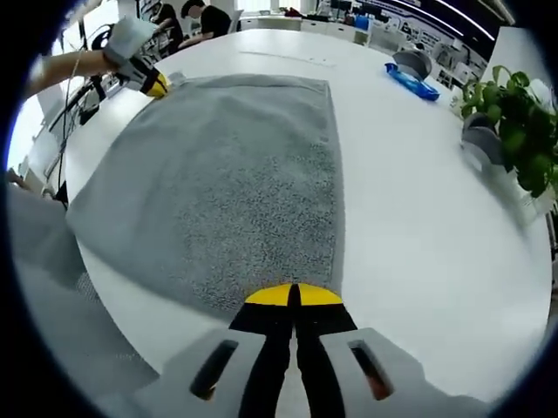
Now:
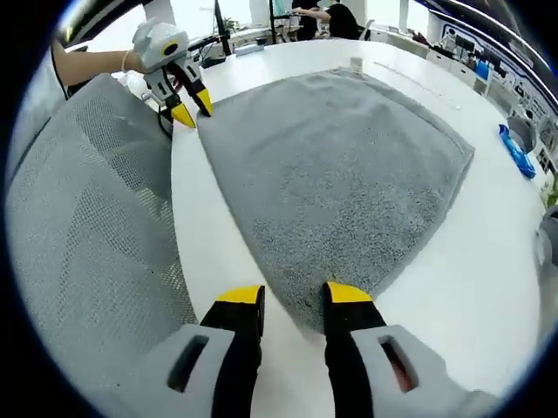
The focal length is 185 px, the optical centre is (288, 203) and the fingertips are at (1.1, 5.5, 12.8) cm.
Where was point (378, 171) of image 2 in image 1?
[257, 161]
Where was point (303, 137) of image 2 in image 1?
[173, 178]
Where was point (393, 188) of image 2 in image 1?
[280, 166]
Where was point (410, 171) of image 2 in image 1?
[283, 139]
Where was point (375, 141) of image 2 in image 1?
[236, 135]
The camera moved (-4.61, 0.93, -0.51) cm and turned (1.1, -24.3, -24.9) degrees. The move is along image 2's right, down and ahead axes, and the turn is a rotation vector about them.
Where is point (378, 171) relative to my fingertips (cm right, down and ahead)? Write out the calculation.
Match in image 1: (257, 161)
Lens distortion: too large to triangulate
Estimated depth ≈ 16.9 cm
Right of the camera ≈ 9.1 cm
Down from the camera ≈ -3.2 cm
Offset = (right, down, depth) - fingertips = (9.1, -3.2, 16.9) - (1.1, 5.5, 12.8) = (8.0, -8.7, 4.1) cm
Between the fingers? no
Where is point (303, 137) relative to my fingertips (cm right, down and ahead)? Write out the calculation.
Match in image 1: (173, 178)
Lens distortion: too large to triangulate
Estimated depth ≈ 20.3 cm
Right of the camera ≈ 1.7 cm
Down from the camera ≈ -7.7 cm
Offset = (right, down, depth) - fingertips = (1.7, -7.7, 20.3) - (1.1, 5.5, 12.8) = (0.6, -13.2, 7.5) cm
Between the fingers? no
